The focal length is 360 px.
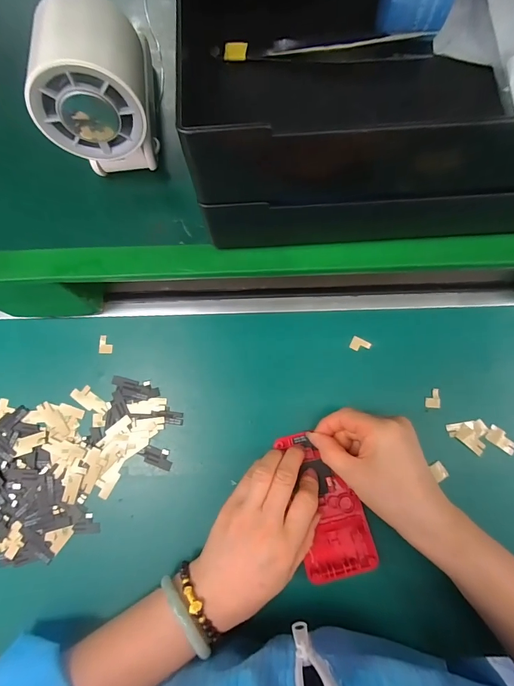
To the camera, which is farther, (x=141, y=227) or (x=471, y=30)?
(x=141, y=227)

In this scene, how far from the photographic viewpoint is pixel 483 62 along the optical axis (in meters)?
0.206

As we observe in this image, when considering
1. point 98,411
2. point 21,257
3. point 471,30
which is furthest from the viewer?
point 98,411

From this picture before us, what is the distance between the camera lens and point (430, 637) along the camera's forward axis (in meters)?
0.302

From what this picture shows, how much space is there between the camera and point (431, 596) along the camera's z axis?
1.025 feet

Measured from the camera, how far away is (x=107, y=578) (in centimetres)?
31.4

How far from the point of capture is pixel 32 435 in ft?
1.087

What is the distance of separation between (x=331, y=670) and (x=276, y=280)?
1.014 feet

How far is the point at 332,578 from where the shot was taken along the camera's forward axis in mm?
299

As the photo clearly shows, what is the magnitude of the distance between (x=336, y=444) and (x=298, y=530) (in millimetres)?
75

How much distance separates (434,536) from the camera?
257mm

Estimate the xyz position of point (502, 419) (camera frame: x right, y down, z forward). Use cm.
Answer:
(32.5, 10.2, 48.1)

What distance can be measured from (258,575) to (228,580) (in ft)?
0.077

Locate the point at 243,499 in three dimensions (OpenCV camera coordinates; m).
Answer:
(-0.011, 0.126, 0.286)

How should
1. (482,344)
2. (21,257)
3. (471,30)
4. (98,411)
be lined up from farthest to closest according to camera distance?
(482,344)
(98,411)
(21,257)
(471,30)

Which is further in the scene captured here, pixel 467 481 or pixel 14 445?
pixel 467 481

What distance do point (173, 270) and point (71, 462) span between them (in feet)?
0.663

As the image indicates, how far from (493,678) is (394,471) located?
227 mm

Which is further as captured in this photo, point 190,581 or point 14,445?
point 14,445

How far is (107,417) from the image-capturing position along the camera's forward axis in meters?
0.338

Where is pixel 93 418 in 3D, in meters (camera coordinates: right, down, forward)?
(-0.158, 0.073, 0.337)

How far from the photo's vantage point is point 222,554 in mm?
275

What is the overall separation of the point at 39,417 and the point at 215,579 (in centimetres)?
22.2
